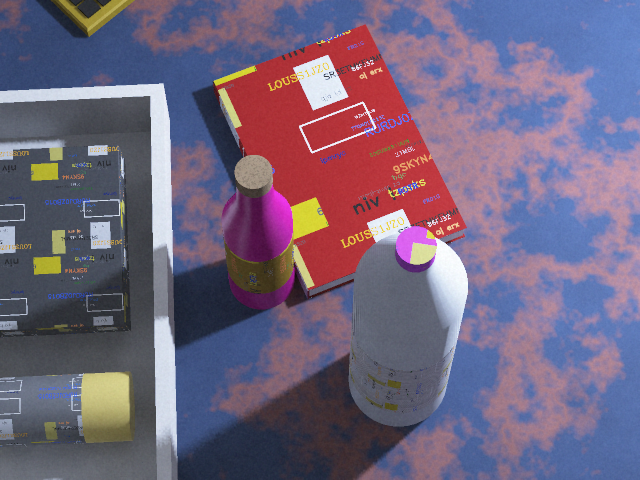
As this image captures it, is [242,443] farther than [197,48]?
No

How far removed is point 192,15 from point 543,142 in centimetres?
36.3

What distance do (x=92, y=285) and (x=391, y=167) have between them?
301 mm

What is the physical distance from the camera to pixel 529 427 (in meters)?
1.530

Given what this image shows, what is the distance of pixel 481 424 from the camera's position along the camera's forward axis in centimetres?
153.1

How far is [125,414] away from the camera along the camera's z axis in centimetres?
147.2

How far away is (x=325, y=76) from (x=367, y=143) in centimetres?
8.1

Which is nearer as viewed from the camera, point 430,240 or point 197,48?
point 430,240

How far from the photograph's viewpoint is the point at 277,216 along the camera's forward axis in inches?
56.21

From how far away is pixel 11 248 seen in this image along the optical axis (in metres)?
1.509

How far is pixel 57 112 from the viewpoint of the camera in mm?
1592

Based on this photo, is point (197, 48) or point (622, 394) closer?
point (622, 394)

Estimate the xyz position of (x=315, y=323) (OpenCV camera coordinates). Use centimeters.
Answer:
(-0.4, 7.6, 156.7)

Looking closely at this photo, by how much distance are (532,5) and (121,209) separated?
46.6 cm

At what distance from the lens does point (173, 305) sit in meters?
1.568

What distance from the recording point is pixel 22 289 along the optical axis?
59.18 inches

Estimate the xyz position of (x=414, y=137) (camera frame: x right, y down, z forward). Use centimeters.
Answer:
(8.8, -9.6, 161.5)
